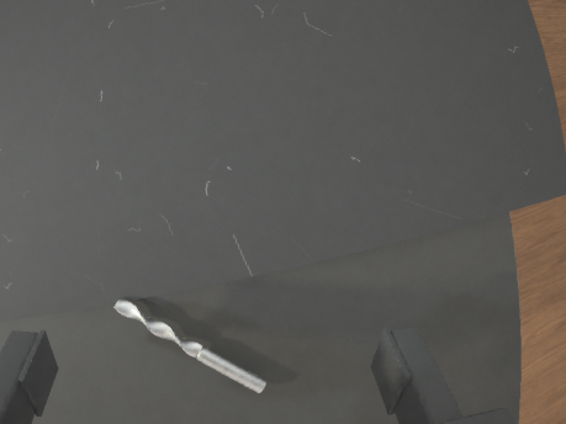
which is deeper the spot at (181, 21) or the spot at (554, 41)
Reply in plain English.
Measured from the camera, the farther of the spot at (181, 21) and the spot at (554, 41) is the spot at (554, 41).

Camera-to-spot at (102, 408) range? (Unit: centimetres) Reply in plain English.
The distance from the camera to the spot at (102, 408) is 14.7 cm.

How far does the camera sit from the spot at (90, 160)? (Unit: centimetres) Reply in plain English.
The spot at (90, 160) has a depth from the camera of 13.7 cm.

